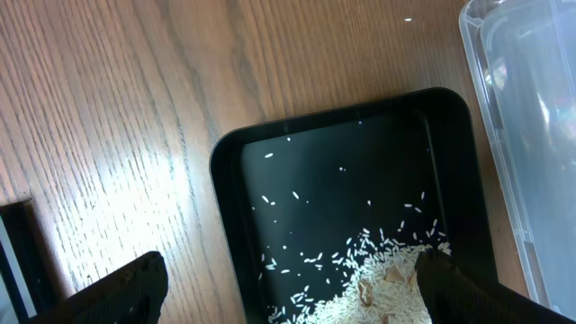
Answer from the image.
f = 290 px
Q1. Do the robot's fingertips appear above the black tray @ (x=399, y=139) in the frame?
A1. no

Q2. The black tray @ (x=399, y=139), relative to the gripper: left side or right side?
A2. right

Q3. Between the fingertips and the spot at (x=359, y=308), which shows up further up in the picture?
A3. the fingertips

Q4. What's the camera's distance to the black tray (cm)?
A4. 24.5

